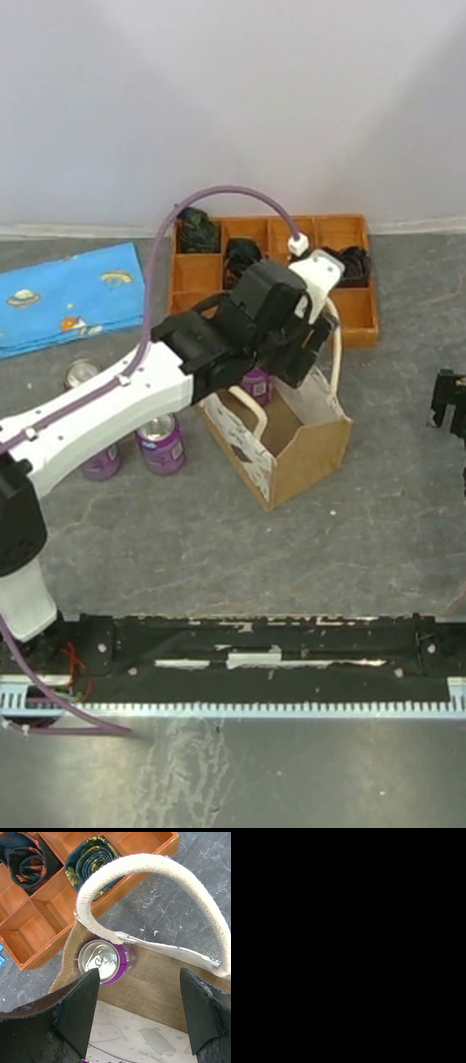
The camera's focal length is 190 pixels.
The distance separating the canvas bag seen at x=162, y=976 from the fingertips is 0.192 metres.
